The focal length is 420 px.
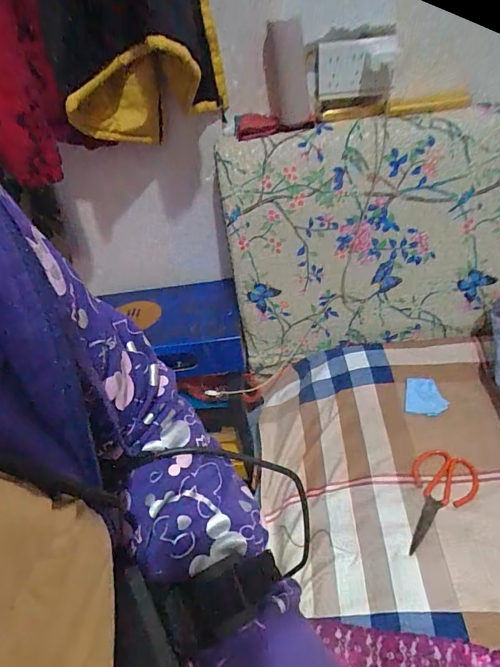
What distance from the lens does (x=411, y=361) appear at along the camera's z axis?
89.3 cm

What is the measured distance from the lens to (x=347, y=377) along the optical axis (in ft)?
2.99

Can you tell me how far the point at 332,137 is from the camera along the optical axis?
2.442 ft

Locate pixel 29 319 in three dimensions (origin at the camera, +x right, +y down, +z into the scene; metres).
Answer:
(-0.095, -0.006, 0.178)

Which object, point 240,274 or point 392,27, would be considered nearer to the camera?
point 392,27

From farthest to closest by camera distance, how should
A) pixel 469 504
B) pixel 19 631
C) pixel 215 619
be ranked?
1. pixel 469 504
2. pixel 215 619
3. pixel 19 631

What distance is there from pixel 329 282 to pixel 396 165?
255 mm

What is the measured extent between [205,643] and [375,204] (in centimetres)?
74.4

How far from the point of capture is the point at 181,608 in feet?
0.78

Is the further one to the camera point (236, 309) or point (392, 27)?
point (236, 309)

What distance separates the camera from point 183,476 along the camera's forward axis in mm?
266

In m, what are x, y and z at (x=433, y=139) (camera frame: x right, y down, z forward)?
(0.326, -0.346, 0.738)

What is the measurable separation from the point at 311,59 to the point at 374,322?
20.88 inches

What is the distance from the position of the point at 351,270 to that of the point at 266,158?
27.9 centimetres

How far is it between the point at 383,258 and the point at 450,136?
239 mm

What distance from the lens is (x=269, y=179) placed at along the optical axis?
80.2 centimetres

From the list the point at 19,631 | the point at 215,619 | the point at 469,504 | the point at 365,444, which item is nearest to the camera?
the point at 19,631

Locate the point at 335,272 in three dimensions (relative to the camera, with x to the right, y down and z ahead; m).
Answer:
(0.179, -0.129, 0.874)

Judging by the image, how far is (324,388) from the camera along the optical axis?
0.92 meters

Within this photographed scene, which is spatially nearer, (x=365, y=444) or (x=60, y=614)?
(x=60, y=614)

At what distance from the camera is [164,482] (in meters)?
0.27

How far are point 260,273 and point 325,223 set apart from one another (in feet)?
0.58

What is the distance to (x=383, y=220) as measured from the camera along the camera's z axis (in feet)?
2.64
